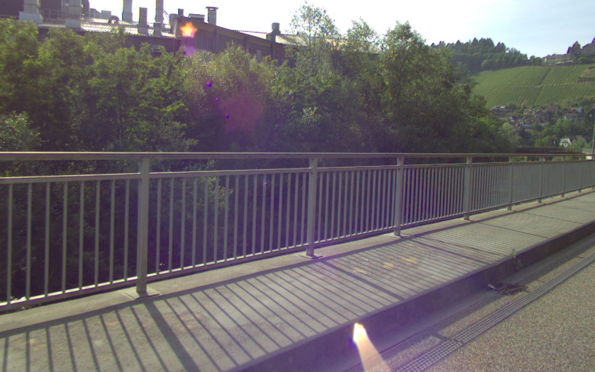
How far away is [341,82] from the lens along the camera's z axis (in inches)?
1652

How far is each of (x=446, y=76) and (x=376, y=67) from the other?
37.7 feet

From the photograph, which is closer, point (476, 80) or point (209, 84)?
point (209, 84)

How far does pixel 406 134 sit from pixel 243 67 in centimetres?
1513

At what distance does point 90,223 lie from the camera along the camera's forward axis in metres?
19.0

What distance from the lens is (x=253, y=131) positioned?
28.5 m

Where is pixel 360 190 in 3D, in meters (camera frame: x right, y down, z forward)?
(0.84, 0.05, 6.32)

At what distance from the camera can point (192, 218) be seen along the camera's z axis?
16653 millimetres

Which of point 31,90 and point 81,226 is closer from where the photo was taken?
point 81,226

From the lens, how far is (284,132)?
3261 cm

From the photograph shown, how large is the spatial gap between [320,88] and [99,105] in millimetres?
19383

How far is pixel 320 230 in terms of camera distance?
30924mm

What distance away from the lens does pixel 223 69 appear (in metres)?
28.4

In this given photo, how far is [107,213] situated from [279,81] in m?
24.2

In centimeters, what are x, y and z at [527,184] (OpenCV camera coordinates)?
(530, -8, 1139)

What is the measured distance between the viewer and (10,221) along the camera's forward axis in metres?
14.2

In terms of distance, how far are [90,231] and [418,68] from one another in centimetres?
3187

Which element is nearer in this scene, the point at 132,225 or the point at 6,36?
the point at 132,225

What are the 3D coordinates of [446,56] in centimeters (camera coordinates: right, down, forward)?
(1552, -1318, 4947)

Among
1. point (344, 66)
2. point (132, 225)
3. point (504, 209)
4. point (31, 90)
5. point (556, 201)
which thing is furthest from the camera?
point (344, 66)

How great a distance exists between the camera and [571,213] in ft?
34.2

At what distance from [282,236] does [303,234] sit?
5.71ft

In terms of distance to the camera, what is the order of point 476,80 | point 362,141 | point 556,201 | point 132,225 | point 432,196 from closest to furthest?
point 432,196 → point 556,201 → point 132,225 → point 362,141 → point 476,80
